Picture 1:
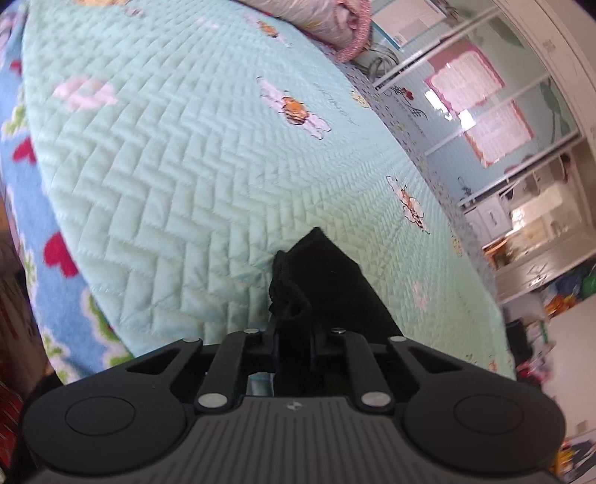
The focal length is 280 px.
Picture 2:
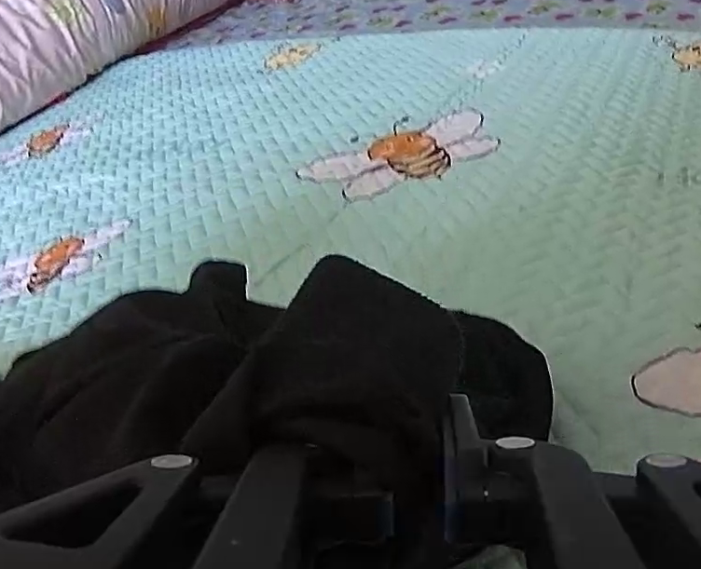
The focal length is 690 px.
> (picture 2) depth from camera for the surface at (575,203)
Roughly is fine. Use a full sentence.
The surface at (575,203) lies at roughly 481 mm from the camera.
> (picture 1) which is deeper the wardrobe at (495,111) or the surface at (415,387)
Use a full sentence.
Of the wardrobe at (495,111) and the surface at (415,387), the one sitting further away is the wardrobe at (495,111).
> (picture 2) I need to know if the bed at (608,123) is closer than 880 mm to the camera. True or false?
true
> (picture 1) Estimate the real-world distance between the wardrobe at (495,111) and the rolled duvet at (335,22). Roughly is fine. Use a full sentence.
A string stretched from the wardrobe at (495,111) to the rolled duvet at (335,22) would measure 1768 mm.
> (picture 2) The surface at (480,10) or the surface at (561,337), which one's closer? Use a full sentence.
Between the surface at (561,337) and the surface at (480,10), the lens is nearest to the surface at (561,337).
